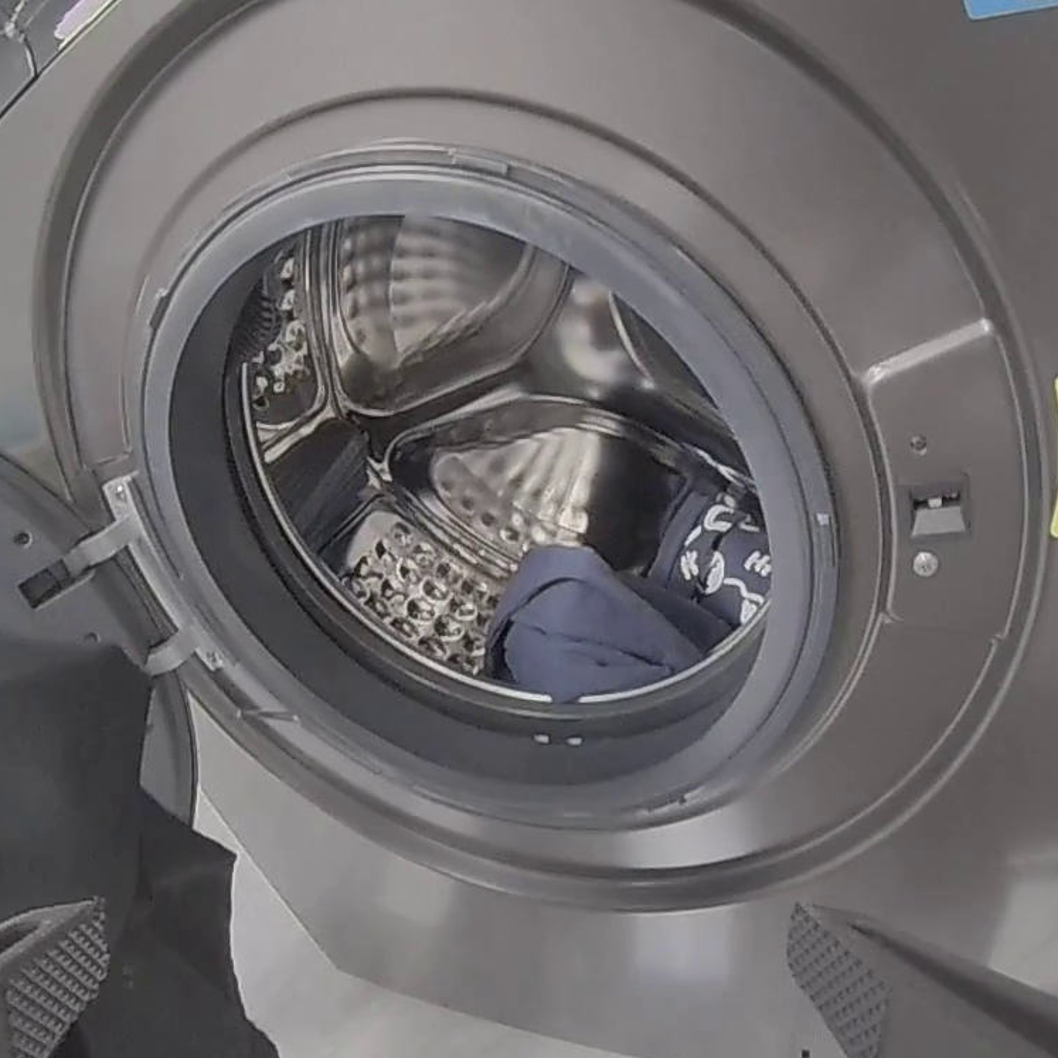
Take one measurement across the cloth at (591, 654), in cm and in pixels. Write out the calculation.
Actual size ≈ 8.0 cm
Edge pixels: (569, 698), (631, 577)
Size in the image = √((631 - 569)² + (698 - 577)²) = 136 px
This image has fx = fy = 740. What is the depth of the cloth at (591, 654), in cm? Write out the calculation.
Depth = focal length × actual size / size in the image = 740 × 8.0 / 136 = 43.5 cm
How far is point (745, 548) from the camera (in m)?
0.52
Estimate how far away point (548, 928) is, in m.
0.42
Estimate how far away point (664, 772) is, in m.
0.32
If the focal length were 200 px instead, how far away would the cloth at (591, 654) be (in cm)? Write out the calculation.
Depth = focal length × actual size / size in the image = 200 × 8.0 / 136 = 11.8 cm
